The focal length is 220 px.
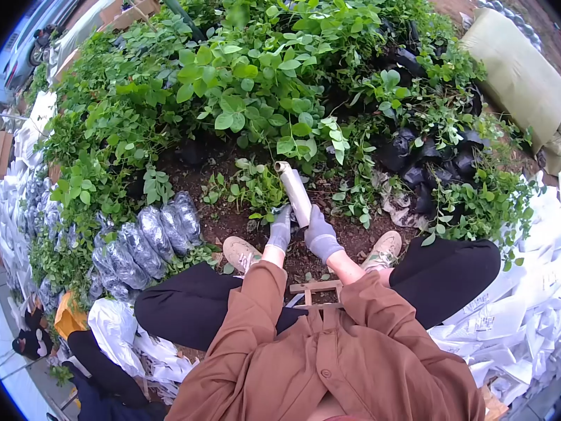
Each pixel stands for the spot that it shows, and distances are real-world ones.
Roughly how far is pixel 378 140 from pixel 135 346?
1.478 metres

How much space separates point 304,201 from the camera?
0.549 meters

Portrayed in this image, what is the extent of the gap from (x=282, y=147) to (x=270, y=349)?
39.6cm

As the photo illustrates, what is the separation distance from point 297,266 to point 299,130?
1.474ft

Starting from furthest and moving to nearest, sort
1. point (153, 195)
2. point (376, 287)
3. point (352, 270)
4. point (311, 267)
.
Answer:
point (311, 267) > point (153, 195) > point (352, 270) > point (376, 287)

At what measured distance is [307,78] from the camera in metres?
0.527

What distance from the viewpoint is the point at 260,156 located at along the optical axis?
0.757 m

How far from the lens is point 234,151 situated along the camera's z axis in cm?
75.9

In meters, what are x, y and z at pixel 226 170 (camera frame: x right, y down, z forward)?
(-0.195, -0.144, 0.750)

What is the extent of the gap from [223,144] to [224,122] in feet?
1.254

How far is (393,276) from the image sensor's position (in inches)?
20.94

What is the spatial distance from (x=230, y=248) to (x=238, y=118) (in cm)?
42.9

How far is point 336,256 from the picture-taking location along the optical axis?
456mm

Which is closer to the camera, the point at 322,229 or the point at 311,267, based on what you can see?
the point at 322,229

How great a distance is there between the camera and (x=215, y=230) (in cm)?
73.7

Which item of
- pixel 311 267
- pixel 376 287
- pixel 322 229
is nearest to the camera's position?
pixel 376 287

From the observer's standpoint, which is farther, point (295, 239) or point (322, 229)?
point (295, 239)

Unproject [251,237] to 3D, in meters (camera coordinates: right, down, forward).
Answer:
(-0.096, 0.089, 0.716)

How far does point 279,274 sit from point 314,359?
23.9cm

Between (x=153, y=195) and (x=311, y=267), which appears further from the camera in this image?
(x=311, y=267)

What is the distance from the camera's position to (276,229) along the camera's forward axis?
54.8cm

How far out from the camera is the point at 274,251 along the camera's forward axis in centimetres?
49.8

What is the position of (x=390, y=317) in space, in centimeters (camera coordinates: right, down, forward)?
(19.9, 19.3, 31.8)
